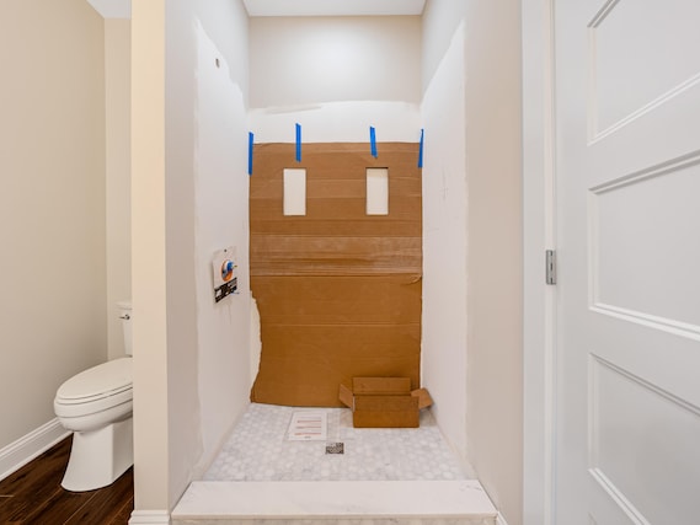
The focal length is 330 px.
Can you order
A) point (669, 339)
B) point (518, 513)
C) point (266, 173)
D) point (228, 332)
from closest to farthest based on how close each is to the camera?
point (669, 339), point (518, 513), point (228, 332), point (266, 173)

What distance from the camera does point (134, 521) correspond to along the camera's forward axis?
1191mm

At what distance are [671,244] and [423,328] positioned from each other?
1728 mm

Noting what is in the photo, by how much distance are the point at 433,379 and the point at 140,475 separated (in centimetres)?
154

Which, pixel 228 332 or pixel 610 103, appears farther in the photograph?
pixel 228 332

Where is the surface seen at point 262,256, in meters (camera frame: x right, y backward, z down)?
(-0.61, -2.28, -0.04)

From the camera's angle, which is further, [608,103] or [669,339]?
[608,103]

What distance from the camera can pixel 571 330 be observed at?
88 cm

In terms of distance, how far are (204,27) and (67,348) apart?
2.01m

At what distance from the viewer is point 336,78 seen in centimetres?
229

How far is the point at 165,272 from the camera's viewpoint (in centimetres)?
120

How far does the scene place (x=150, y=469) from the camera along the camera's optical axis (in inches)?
47.1

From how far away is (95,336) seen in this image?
2191mm

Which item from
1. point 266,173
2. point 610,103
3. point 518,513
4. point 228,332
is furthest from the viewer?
point 266,173

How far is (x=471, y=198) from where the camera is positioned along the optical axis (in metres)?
1.47

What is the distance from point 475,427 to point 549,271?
32.9 inches

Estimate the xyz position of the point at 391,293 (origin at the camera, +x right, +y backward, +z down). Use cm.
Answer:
(29, -229, 21)

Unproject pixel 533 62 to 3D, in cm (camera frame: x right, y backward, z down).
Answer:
(54, -98, -59)

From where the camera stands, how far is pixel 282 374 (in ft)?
7.47

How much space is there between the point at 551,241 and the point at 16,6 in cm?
277

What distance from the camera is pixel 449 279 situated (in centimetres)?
174

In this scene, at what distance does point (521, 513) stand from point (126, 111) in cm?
308

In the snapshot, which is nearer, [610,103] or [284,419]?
[610,103]
